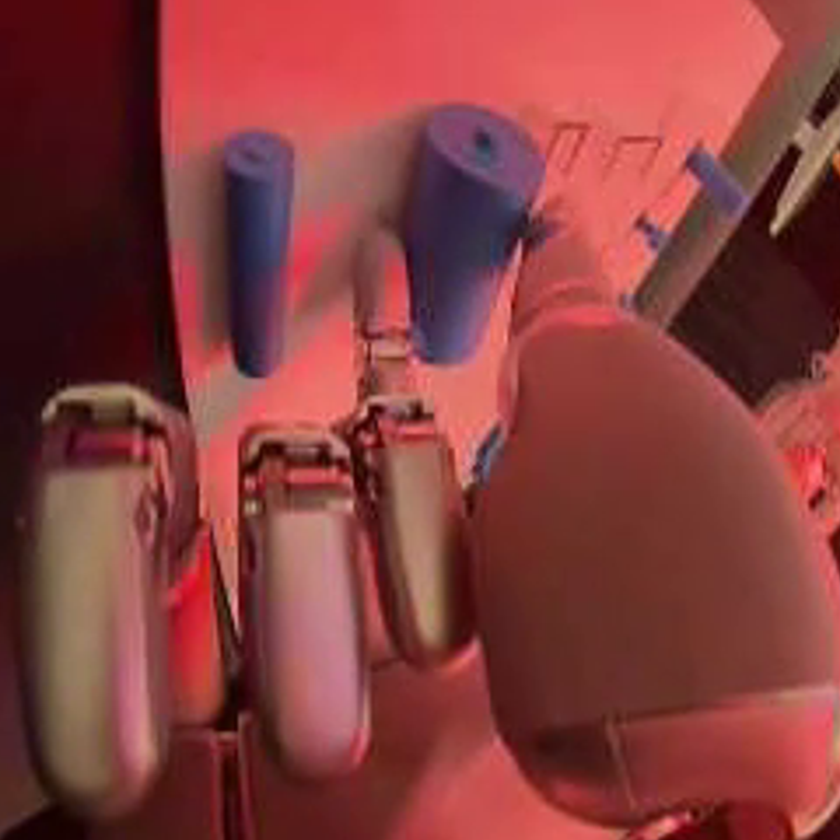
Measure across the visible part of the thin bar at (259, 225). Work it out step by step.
Real span ≈ 4.8 cm
Endpoints: (259, 131), (259, 376)
Apparent span = 376 - 131 = 245 px
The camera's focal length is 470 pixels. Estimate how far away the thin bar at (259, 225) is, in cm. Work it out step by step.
Distance = focal length × real span / apparent span = 470 × 4.8 / 245 = 9.2 cm
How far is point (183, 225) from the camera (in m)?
0.090
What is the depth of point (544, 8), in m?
0.121
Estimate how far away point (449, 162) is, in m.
0.110
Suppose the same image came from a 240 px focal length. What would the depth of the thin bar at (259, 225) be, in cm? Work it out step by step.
Distance = focal length × real span / apparent span = 240 × 4.8 / 245 = 4.7 cm
